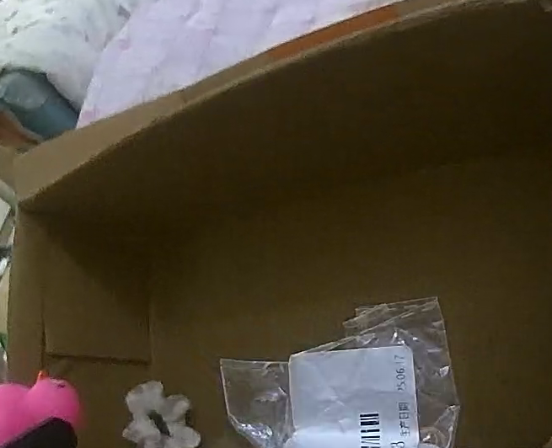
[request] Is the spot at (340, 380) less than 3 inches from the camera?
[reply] Nope
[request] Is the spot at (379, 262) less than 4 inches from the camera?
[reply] Nope
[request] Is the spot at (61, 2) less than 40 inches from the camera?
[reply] Yep
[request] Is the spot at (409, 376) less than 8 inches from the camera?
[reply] Yep
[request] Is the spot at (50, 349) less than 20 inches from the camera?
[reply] Yep
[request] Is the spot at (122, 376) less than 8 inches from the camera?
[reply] Nope
